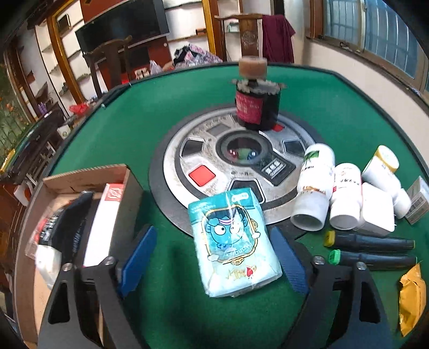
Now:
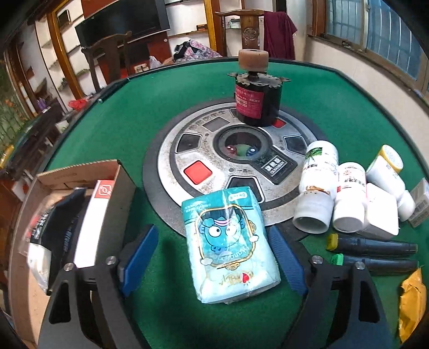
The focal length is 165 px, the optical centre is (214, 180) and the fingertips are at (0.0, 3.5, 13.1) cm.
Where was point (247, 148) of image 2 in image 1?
[248, 152]
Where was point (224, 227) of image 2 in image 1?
[228, 226]
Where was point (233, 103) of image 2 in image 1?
[235, 109]
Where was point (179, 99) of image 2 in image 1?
[181, 105]
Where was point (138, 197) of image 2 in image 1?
[145, 200]
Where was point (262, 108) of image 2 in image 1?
[262, 114]
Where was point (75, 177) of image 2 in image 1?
[82, 181]
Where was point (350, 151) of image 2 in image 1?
[347, 151]
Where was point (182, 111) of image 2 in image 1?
[184, 117]
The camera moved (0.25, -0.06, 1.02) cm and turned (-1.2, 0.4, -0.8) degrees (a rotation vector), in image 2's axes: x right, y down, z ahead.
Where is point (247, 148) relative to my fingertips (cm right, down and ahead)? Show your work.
Same point in image 1: (248, 152)
Lens distortion: small
Without the rotation = (248, 152) rotated by (1.2, -0.4, 0.8) degrees = (247, 149)
Parallax in y = 149 - 148 = 1 px, too small to triangulate
Estimated depth: about 17.3 cm
Right of the camera: about 3.6 cm
Down from the camera: about -3.5 cm
Offset = (right, down, depth) - fingertips = (3.6, -3.5, 17.3) - (0.0, 3.5, 13.1) = (3.6, -7.0, 4.2) cm
Is that point where the fingertips would close? no
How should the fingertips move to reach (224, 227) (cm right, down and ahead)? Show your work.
Same point in image 1: (228, 226)
Lens distortion: small
Without the rotation = (228, 226) rotated by (1.2, -0.4, 0.8) degrees = (226, 222)
Parallax in y = 222 - 227 = -5 px, too small to triangulate
Estimated depth: about 10.6 cm
Right of the camera = (x - centre x) * depth / focal length = (224 - 214) * 10.6 / 165 = 0.6 cm
Down from the camera = (y - centre y) * depth / focal length = (227 - 180) * 10.6 / 165 = 3.0 cm
Offset = (right, down, depth) - fingertips = (0.6, 3.0, 10.6) - (0.0, 3.5, 13.1) = (0.6, -0.5, -2.5) cm
Is that point where the fingertips would close? maybe
